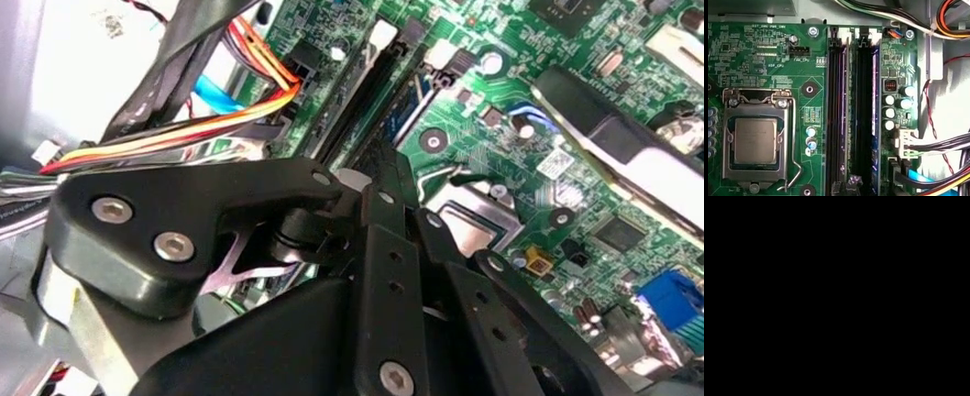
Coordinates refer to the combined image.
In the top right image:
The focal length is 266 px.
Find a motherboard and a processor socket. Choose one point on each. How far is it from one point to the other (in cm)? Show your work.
Motherboard: pixel (763, 53), depth ≈ 19.8 cm
Processor socket: pixel (757, 139), depth ≈ 18.9 cm
Gap across the image ≈ 6.3 cm
Depth gap = 19.8 − 18.9 = 0.9 cm
Total distance = √(gap across the image² + depth gap²) = √(6.3² + 0.9²) = 6.4 cm
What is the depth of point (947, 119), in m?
0.212
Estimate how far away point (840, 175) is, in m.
0.191
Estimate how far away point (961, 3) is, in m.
0.170
